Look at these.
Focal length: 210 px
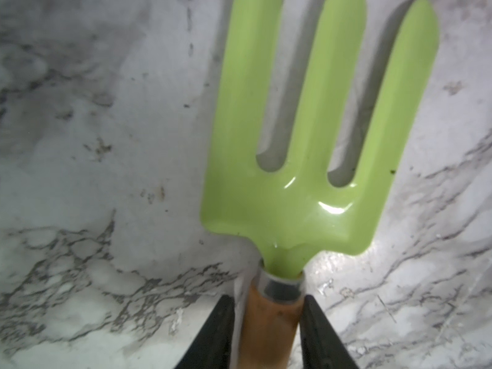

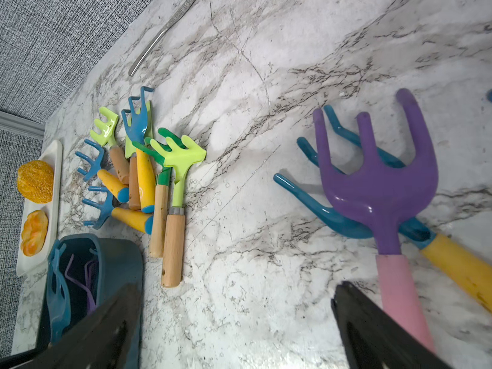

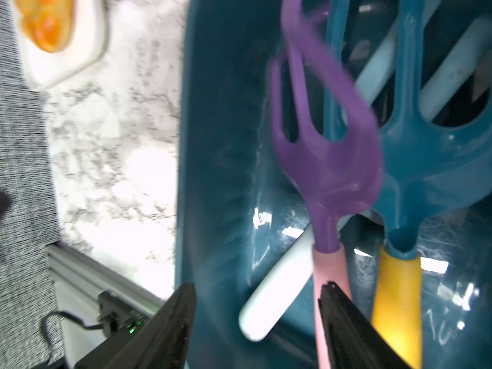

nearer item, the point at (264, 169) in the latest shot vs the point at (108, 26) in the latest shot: the point at (264, 169) in the latest shot
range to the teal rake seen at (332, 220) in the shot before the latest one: 7.0 inches
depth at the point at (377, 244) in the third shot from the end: 3.4 inches
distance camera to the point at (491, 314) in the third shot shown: 3.9 inches
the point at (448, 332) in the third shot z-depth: 4.4 inches
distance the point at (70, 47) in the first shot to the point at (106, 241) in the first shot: 2.6 inches
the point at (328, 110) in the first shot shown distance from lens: 2.8 inches
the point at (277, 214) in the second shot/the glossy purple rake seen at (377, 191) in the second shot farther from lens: the point at (277, 214) in the second shot
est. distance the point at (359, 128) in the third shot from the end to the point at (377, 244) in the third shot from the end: 1.9 inches
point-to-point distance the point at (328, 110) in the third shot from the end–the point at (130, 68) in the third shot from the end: 2.7 inches
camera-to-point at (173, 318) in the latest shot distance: 3.1 inches
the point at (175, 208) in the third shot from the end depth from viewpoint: 3.3 inches
